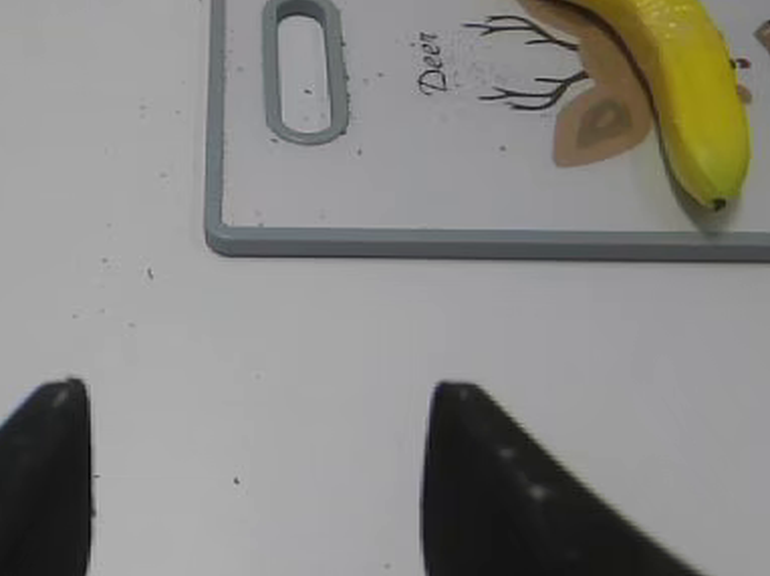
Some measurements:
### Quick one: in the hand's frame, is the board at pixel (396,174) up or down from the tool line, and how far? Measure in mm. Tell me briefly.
The gripper should go 76 mm down.

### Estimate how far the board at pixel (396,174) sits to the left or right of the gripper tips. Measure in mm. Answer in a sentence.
Seen from the wrist camera, the board at pixel (396,174) is offset from the fingertips by 67 mm to the right.

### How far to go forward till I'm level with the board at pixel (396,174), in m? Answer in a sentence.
The gripper's remaining advance to be level with the board at pixel (396,174) is 0.322 m.

